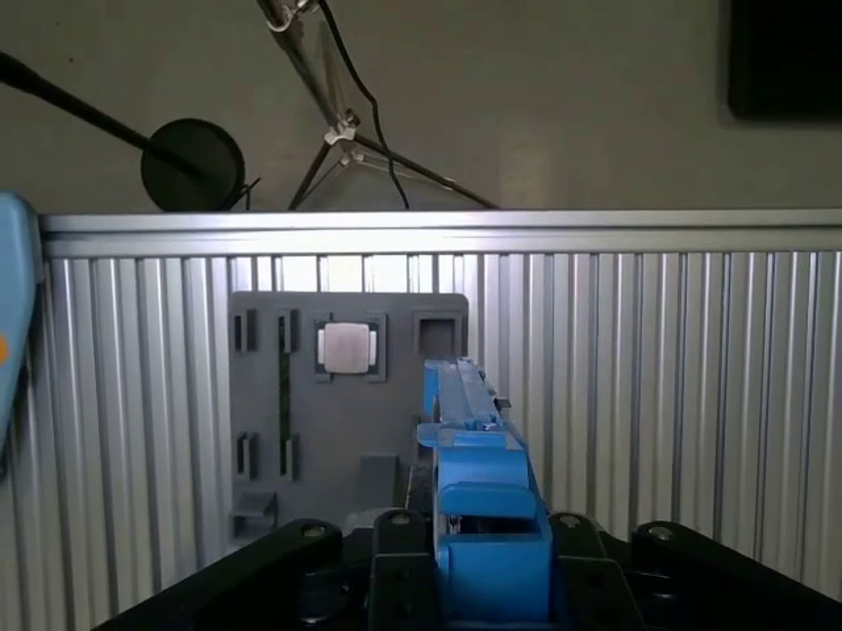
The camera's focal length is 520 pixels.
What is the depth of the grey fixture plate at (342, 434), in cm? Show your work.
Actual size ≈ 19.5 cm
Opposite edges: (345, 518), (348, 295)
Size in the image = √((348 − 345)² + (518 − 295)²) = 223 px
Distance from the camera = focal length × actual size ÷ size in the image = 520 × 19.5 ÷ 223 = 45.5 cm
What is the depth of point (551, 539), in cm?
10.3
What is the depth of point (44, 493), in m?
0.449
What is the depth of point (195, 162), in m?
1.165
